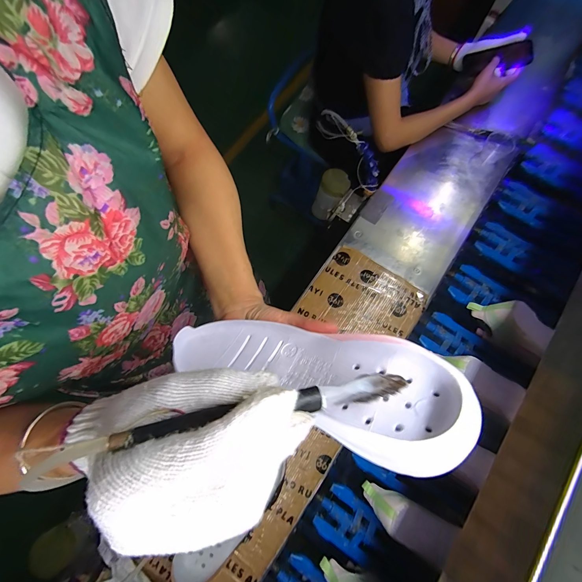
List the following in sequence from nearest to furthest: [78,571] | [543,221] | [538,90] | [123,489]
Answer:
[123,489] < [78,571] < [543,221] < [538,90]

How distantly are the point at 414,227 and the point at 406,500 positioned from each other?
0.54 meters

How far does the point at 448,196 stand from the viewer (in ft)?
2.28

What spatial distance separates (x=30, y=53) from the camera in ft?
0.43

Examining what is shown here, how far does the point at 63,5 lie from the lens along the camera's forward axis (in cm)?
12.9

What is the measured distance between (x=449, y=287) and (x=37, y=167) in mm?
728

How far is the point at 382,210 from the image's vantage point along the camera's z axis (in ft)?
2.24

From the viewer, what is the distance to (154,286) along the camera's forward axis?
0.26 meters

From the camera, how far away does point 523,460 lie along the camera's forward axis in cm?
52.8

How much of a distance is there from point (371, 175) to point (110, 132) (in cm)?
59.0

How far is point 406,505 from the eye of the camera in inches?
19.04

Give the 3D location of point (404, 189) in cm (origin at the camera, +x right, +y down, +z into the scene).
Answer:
(27.7, -24.6, 71.3)

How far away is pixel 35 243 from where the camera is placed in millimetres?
160

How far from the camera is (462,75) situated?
2.467 feet

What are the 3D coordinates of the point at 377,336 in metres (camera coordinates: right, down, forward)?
(0.061, 0.032, 0.206)

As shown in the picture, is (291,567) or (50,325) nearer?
(50,325)

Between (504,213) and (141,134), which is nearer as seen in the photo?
(141,134)

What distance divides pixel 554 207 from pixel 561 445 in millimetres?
521

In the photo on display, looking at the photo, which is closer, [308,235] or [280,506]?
[280,506]

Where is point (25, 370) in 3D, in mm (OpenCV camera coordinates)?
(-182, 55, 200)

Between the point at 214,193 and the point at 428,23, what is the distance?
0.69 metres

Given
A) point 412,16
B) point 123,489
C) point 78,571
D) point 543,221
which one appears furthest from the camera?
point 543,221

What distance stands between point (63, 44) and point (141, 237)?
0.11 metres
